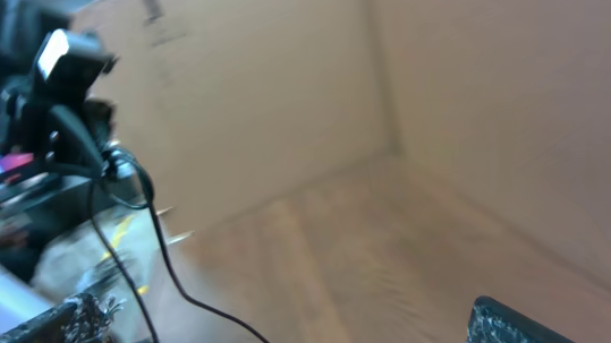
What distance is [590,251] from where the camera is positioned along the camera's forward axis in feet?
1.709

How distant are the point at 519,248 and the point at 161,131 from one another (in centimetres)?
87.3

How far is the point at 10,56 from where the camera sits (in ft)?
1.173

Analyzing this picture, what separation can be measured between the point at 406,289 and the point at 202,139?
0.660 meters

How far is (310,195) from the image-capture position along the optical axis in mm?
1166

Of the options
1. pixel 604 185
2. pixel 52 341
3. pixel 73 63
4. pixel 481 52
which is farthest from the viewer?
pixel 481 52

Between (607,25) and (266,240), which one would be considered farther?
(266,240)

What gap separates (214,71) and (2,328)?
28.45 inches

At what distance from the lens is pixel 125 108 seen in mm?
947

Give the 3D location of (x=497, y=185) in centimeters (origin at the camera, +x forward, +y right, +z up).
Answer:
(66.5, 34.1, -2.5)

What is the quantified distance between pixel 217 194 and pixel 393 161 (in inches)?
20.72

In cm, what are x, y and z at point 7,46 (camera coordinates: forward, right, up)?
(35.7, -29.9, 12.5)

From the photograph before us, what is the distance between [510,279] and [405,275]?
7.16 inches

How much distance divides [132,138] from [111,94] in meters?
0.123

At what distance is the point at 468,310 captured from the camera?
61.3 cm

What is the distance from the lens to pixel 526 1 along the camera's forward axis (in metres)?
0.486

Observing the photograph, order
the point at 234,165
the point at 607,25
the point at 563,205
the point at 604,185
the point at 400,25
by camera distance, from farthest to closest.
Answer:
the point at 234,165 → the point at 400,25 → the point at 563,205 → the point at 604,185 → the point at 607,25

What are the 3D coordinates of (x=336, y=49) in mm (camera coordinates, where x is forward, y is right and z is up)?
(1053, 86, 347)

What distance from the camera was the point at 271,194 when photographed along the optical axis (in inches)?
44.55

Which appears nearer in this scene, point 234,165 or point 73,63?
point 73,63

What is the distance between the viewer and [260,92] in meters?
1.033

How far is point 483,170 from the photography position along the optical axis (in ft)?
2.246

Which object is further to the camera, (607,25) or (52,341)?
(607,25)
